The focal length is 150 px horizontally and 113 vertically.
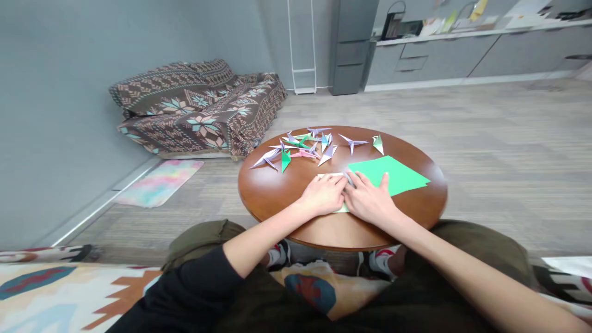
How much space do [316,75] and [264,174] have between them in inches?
148.87

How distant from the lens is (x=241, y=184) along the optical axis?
0.438 m

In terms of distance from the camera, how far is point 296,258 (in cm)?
73.5

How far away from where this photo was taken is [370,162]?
45.8 centimetres

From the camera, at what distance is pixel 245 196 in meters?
0.390

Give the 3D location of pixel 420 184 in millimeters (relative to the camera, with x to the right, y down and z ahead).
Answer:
(305, 58, 375)

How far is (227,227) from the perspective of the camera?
0.366m

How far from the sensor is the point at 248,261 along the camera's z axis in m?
0.236

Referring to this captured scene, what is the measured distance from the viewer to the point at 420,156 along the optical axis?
461 mm

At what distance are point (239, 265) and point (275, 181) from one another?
0.251 meters

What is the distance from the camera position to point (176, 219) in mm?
1019

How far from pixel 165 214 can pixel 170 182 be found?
1.267ft

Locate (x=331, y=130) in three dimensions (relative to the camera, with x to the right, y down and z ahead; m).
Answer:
(0.121, -0.202, 0.603)

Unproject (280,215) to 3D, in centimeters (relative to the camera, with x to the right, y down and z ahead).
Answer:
(-4.2, 12.7, 28.6)

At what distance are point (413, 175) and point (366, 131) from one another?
0.322m

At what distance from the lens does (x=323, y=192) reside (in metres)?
0.322
